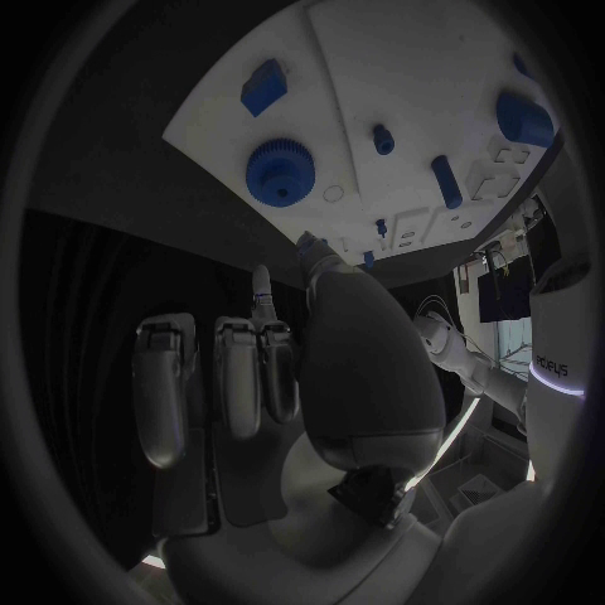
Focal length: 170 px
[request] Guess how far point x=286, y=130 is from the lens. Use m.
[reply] 0.098 metres
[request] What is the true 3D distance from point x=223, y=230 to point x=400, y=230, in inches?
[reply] 10.3 inches
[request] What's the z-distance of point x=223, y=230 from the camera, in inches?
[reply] 8.2 inches
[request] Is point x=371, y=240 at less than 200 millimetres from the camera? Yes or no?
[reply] no
